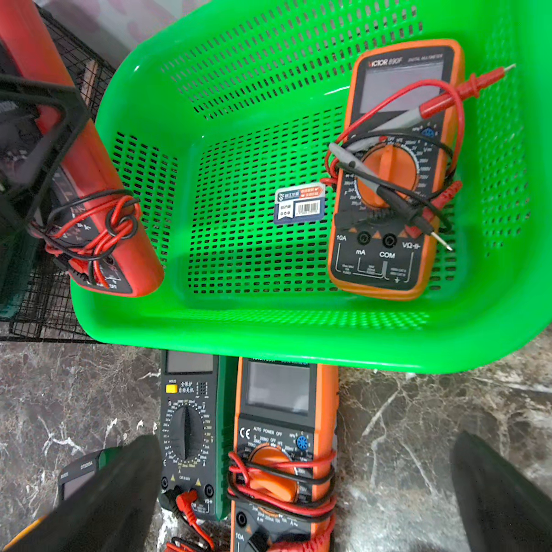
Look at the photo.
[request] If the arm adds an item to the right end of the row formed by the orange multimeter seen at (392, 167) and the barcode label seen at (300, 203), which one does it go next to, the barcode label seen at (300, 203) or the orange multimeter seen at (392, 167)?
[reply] the orange multimeter
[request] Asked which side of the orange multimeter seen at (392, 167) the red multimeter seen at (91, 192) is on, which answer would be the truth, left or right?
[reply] left
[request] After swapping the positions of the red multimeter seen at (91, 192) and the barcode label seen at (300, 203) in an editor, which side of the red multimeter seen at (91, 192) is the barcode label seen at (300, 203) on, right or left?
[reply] left
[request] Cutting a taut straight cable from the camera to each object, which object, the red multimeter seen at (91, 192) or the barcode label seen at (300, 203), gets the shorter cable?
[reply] the red multimeter
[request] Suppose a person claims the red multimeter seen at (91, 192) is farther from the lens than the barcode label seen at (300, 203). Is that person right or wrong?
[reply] wrong
